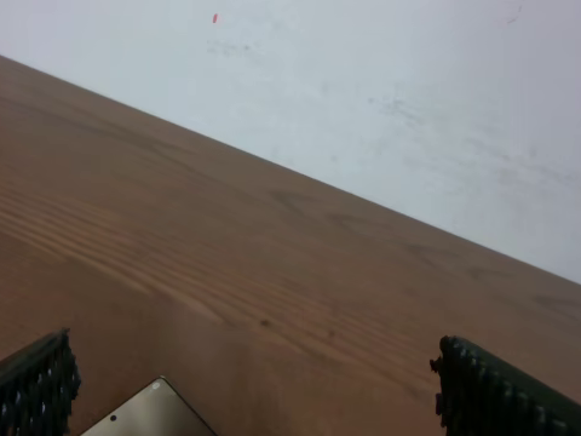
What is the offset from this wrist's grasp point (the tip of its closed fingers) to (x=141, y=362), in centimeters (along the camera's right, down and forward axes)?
(-9.5, 6.4, 16.5)

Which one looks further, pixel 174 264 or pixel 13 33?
pixel 13 33

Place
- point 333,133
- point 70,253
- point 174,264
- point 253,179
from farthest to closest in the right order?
point 333,133, point 253,179, point 174,264, point 70,253

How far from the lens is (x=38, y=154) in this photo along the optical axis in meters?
0.411

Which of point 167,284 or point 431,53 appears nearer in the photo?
point 167,284

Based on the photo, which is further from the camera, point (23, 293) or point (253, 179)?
point (253, 179)

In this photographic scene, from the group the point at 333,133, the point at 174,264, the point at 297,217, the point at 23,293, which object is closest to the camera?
the point at 23,293

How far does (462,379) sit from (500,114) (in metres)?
0.556

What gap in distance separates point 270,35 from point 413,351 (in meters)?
0.436

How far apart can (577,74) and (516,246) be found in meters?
0.260

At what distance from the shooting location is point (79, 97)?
564 mm

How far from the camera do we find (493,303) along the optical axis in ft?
1.666

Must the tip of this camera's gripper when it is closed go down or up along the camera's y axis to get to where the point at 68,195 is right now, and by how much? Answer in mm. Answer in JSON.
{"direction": "up", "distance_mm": 56}

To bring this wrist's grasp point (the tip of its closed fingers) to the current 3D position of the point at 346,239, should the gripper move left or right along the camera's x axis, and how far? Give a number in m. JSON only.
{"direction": "right", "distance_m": 0.077}

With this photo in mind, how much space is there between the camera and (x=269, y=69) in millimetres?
561

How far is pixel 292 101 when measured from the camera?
57.8 centimetres

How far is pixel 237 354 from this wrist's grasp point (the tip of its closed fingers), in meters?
0.216

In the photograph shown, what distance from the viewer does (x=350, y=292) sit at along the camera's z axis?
41.5 cm

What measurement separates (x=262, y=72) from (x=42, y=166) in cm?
31.6

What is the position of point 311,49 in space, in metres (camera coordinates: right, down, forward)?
(0.028, -0.232, 0.542)

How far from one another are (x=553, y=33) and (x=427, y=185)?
0.794ft

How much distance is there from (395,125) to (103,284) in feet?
1.466

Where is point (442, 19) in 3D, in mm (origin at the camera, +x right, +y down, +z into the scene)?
(193, -253, 510)

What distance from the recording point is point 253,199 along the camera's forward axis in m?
0.502

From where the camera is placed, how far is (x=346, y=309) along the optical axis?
0.389m

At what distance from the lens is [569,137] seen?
56.0cm

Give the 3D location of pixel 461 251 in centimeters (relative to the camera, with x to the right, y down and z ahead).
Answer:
(25.5, 5.0, 60.2)
